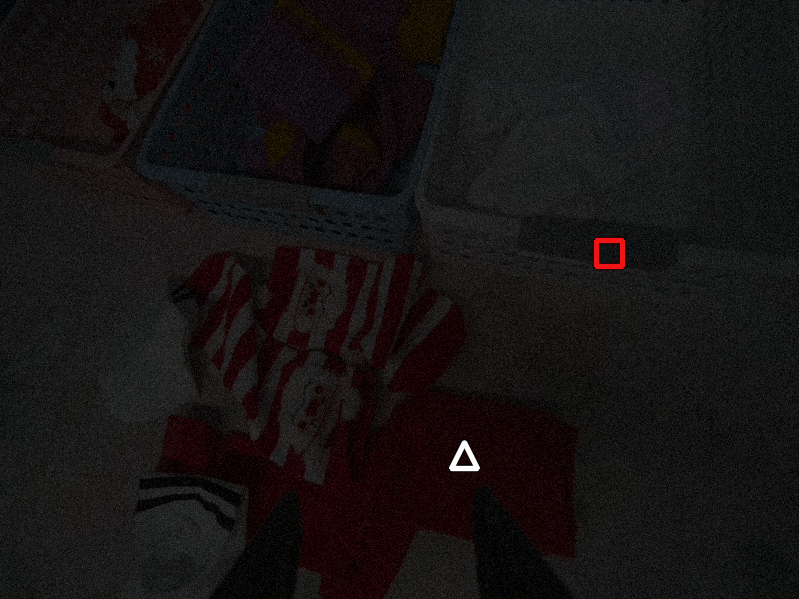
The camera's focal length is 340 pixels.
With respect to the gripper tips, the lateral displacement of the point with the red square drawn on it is 12.7 cm to the right.
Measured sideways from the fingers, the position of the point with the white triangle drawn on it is 5.7 cm to the right.
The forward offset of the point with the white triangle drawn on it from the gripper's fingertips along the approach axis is 10.1 cm.
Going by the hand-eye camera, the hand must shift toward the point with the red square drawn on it up.
